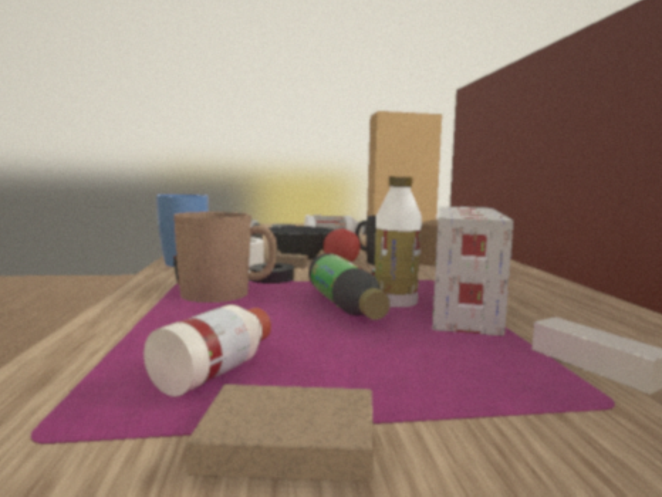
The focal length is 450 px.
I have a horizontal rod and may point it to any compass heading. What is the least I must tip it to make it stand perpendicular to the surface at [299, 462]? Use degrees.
0°.

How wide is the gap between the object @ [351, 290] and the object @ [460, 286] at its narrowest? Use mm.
46 mm.

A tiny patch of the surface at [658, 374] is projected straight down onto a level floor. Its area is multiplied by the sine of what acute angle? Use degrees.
0°.

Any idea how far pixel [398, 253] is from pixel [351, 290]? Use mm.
91 mm.

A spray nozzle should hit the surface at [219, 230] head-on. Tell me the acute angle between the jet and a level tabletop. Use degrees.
2°.

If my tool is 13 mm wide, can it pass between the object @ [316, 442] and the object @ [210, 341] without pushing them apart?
Yes.

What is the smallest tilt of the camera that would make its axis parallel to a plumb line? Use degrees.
81°.

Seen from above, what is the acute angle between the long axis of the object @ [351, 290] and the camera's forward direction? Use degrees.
18°.

